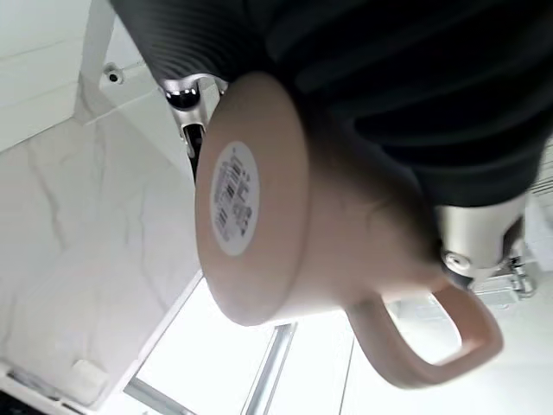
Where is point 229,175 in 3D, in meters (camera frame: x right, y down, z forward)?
(-0.018, -0.016, 0.095)

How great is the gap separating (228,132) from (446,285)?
0.10 meters

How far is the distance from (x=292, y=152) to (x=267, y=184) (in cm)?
1.3

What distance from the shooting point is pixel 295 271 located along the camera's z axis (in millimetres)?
76

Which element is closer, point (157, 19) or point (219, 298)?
point (157, 19)

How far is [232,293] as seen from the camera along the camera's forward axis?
9.7cm

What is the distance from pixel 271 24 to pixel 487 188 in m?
0.07

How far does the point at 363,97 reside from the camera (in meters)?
0.06

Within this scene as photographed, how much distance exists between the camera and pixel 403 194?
0.09 m

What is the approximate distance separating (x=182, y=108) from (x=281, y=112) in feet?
0.23

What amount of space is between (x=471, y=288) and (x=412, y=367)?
36mm

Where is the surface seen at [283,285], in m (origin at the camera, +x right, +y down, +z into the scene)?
(0.001, 0.018, 0.078)

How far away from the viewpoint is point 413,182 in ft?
0.29

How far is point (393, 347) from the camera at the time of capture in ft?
0.30

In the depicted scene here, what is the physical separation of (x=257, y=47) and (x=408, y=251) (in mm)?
82

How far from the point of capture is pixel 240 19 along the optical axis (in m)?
0.07

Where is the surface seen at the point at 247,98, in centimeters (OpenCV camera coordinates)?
(-1.1, -3.9, 8.6)

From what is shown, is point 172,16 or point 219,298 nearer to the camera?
point 172,16

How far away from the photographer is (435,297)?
0.12 meters

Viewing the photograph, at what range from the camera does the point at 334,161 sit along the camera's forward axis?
0.08 m
